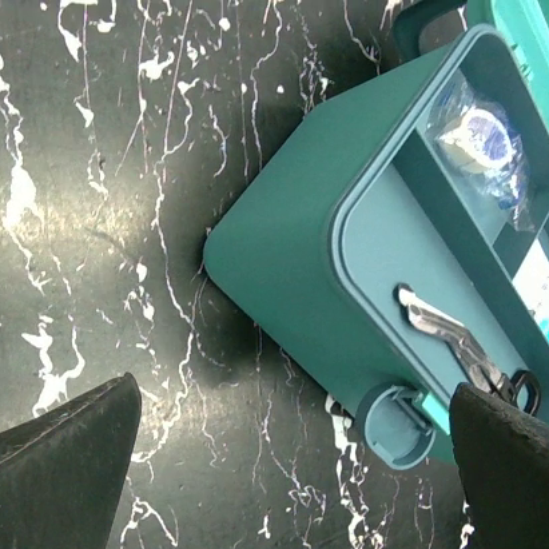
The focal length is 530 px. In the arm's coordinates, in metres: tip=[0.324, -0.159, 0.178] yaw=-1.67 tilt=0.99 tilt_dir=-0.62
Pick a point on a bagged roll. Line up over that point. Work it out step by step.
Bagged roll: pixel (481, 140)
Where the gripper would land: (111, 344)
Error right in the picture ≈ 0.144 m
Error up in the picture ≈ 0.105 m
Picture right, in the arm's axes = (cos(yaw), sin(yaw)) = (cos(-1.67), sin(-1.67)) = (-0.099, -0.995)
Picture up, in the arm's axes = (-sin(yaw), cos(yaw)) = (0.995, -0.099)
Move = error right × picture right + error up × picture up = 0.144 × (-0.099, -0.995) + 0.105 × (0.995, -0.099) = (0.090, -0.154) m
Target = tip + move = (0.324, -0.159) + (0.090, -0.154) = (0.414, -0.313) m
Distance to move = √(0.090² + (-0.154)²) = 0.178 m
Lined up before the move (within 0.02 m)? 0.178 ≥ 0.02, so no
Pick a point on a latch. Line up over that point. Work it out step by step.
Latch: pixel (394, 425)
Where the gripper would land: (111, 344)
Error right in the picture ≈ 0.104 m
Error up in the picture ≈ -0.036 m
Picture right, in the arm's axes = (cos(yaw), sin(yaw)) = (cos(-1.67), sin(-1.67)) = (-0.099, -0.995)
Picture up, in the arm's axes = (-sin(yaw), cos(yaw)) = (0.995, -0.099)
Move = error right × picture right + error up × picture up = 0.104 × (-0.099, -0.995) + (-0.036) × (0.995, -0.099) = (-0.046, -0.100) m
Target = tip + move = (0.324, -0.159) + (-0.046, -0.100) = (0.278, -0.259) m
Distance to move = √((-0.046)² + (-0.100)²) = 0.110 m
Lined up before the move (within 0.02 m)? 0.110 ≥ 0.02, so no
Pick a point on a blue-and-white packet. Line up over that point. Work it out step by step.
Blue-and-white packet: pixel (548, 301)
Where the gripper would land: (111, 344)
Error right in the picture ≈ 0.233 m
Error up in the picture ≈ 0.024 m
Picture right, in the arm's axes = (cos(yaw), sin(yaw)) = (cos(-1.67), sin(-1.67)) = (-0.099, -0.995)
Picture up, in the arm's axes = (-sin(yaw), cos(yaw)) = (0.995, -0.099)
Move = error right × picture right + error up × picture up = 0.233 × (-0.099, -0.995) + 0.024 × (0.995, -0.099) = (0.001, -0.234) m
Target = tip + move = (0.324, -0.159) + (0.001, -0.234) = (0.325, -0.393) m
Distance to move = √(0.001² + (-0.234)²) = 0.234 m
Lined up before the move (within 0.02 m)? 0.234 ≥ 0.02, so no
